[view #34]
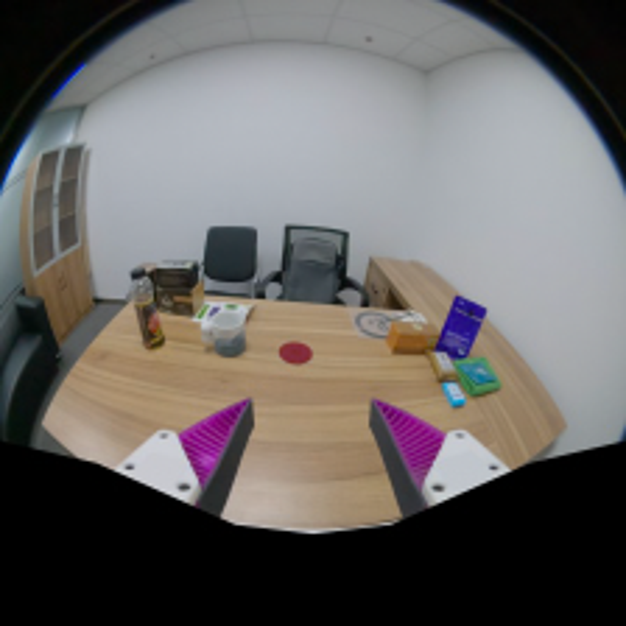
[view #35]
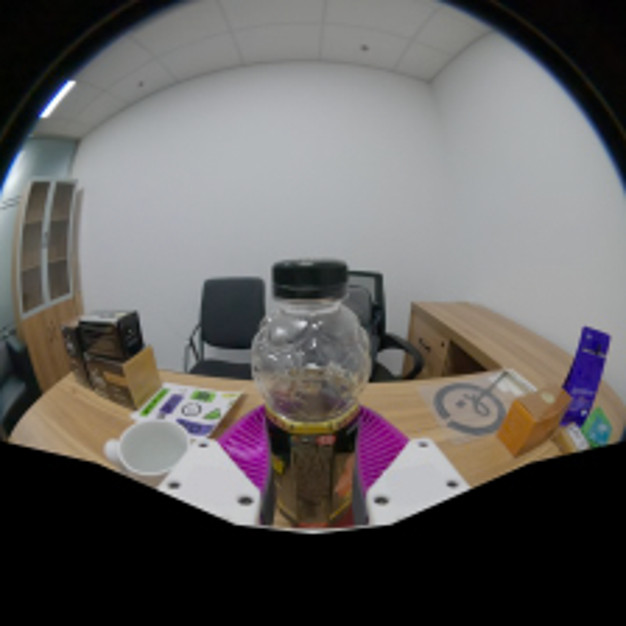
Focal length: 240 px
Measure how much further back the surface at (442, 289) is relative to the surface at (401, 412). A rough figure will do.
120 cm
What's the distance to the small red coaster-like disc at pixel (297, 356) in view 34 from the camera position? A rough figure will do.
65 cm
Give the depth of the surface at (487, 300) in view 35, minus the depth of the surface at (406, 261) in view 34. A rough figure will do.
-53 cm
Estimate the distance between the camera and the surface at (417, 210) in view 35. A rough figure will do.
145 cm
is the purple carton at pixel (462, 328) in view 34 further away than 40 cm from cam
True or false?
true
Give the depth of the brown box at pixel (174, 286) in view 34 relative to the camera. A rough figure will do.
69 cm
